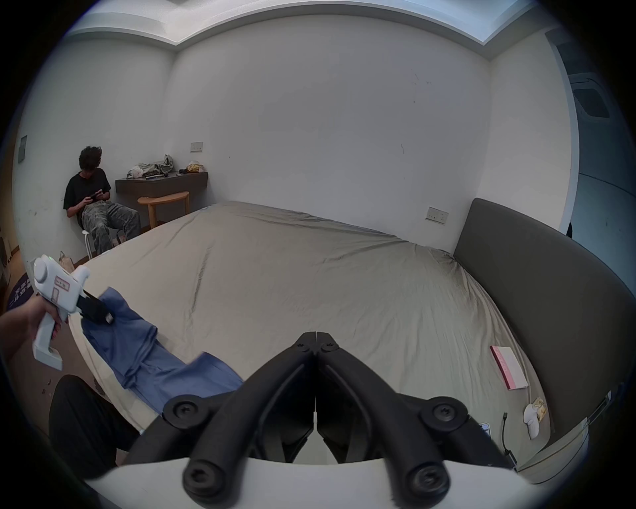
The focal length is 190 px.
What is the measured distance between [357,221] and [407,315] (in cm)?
91.8

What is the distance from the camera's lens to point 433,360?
422 mm

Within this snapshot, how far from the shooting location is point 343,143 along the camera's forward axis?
1170 millimetres

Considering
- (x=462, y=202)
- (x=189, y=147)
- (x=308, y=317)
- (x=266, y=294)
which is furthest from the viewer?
(x=189, y=147)

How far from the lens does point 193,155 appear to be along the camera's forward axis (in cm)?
141.5

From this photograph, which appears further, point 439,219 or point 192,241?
point 439,219

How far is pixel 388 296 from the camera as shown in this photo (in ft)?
2.22

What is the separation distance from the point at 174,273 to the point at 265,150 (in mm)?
1156

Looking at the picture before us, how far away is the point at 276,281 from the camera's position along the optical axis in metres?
0.65

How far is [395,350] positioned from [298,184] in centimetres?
126.5

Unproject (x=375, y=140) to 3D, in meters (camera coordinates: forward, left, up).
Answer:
(1.115, -0.395, 0.796)

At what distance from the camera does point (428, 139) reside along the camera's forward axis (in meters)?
1.01

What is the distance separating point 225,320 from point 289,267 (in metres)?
0.35

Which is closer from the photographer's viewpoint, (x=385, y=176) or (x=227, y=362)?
(x=227, y=362)

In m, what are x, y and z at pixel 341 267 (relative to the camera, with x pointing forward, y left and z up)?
(0.818, -0.100, -0.054)

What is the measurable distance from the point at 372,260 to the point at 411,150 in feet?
2.83

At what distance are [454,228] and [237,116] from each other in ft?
6.53

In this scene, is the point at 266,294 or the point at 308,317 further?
the point at 266,294

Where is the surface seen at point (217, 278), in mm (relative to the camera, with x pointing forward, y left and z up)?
(597, 354, -84)

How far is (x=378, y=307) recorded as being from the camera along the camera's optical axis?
0.61 meters

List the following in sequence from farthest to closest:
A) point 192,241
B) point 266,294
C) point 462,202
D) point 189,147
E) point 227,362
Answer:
point 189,147 > point 462,202 > point 192,241 > point 266,294 > point 227,362

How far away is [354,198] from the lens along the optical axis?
52.08 inches

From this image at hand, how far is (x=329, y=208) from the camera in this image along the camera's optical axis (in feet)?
4.57
